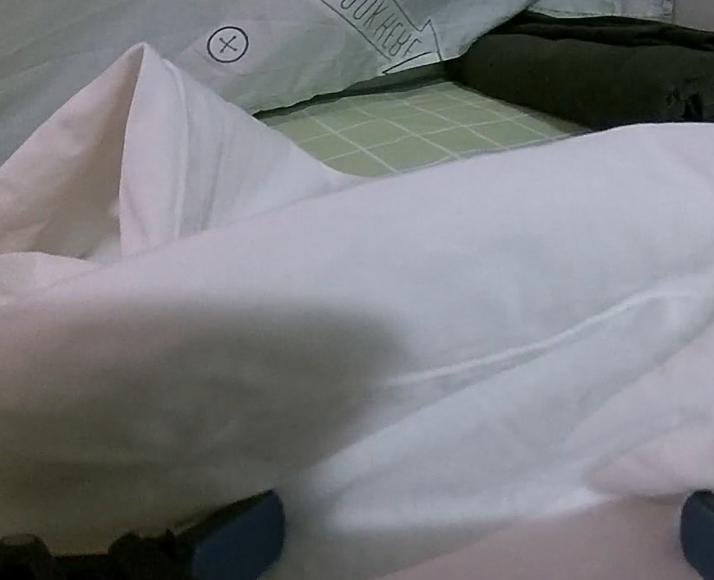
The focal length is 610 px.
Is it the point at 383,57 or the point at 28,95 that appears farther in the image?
the point at 383,57

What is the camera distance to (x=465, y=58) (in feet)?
1.550

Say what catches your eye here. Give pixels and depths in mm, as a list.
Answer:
- dark folded garment (656, 80): 313 mm

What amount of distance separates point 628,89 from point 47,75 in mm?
368

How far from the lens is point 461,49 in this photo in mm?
475

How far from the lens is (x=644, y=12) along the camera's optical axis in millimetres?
533

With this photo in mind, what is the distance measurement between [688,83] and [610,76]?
1.95 inches

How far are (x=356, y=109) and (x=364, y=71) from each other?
1.47 inches

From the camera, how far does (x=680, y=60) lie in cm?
31.5

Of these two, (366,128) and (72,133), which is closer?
(72,133)

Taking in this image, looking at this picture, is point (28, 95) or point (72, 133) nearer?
point (72, 133)

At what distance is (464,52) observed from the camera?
18.78 inches

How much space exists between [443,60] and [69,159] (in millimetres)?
358

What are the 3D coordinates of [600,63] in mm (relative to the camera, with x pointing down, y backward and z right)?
(-148, -347, 147)

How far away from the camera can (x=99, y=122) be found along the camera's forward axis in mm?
183

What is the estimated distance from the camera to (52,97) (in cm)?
35.8

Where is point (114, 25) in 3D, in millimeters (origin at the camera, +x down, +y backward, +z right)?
(-175, -357, -168)

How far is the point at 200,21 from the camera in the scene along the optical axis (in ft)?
1.249
